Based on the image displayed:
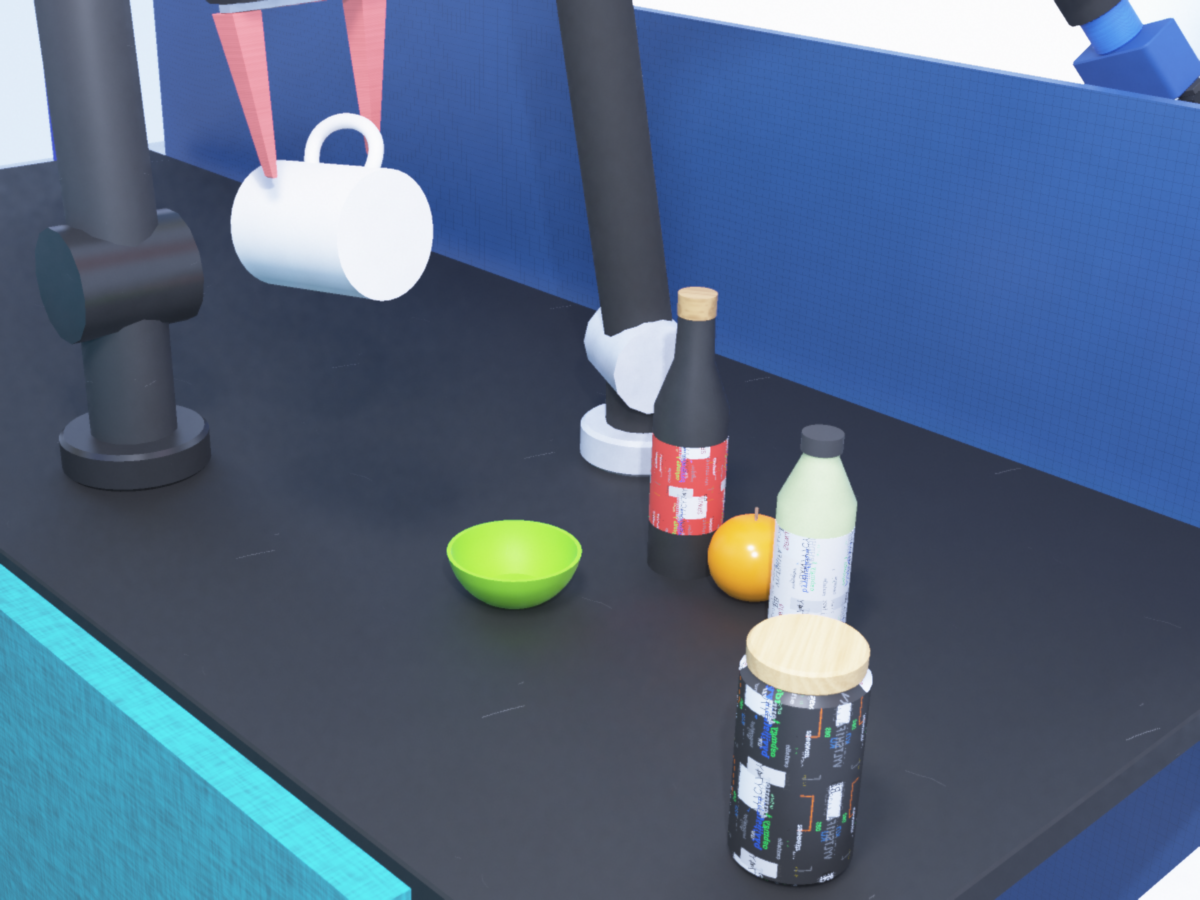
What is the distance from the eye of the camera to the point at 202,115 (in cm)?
252.4

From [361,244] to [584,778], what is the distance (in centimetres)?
37.7

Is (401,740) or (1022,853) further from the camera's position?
(401,740)

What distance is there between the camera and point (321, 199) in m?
1.050

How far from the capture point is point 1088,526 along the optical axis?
139.4cm

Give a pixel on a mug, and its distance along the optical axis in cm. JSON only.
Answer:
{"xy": [334, 222], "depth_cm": 103.7}

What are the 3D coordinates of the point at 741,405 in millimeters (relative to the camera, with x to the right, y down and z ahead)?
(144, -45, 1632)

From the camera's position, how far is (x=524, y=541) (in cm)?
128.4

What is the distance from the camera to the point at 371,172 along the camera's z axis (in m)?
1.050

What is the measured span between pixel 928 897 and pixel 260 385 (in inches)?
37.57

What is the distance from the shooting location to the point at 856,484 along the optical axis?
4.796 feet

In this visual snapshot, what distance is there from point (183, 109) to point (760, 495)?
1507mm

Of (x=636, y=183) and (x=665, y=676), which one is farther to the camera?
(x=636, y=183)

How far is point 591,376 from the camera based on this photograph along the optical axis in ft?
5.567

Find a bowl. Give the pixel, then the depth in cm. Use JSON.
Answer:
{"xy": [514, 561], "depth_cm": 128.1}

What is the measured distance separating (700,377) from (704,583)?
0.560 ft

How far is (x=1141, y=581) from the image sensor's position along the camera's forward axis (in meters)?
1.302

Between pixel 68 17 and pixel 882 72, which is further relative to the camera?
pixel 882 72

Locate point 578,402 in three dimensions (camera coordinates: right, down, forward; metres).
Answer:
(-0.022, -0.048, 1.628)
